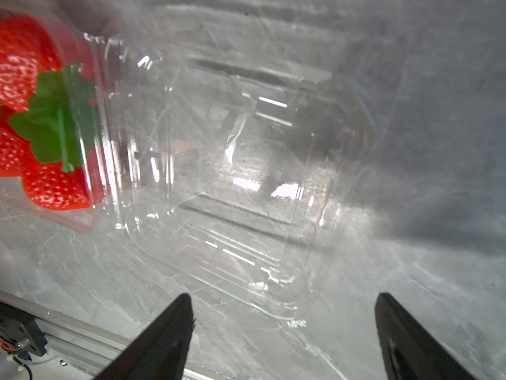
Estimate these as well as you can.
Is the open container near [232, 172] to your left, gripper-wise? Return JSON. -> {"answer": true}
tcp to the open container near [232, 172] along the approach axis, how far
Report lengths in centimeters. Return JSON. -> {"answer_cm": 4.7}
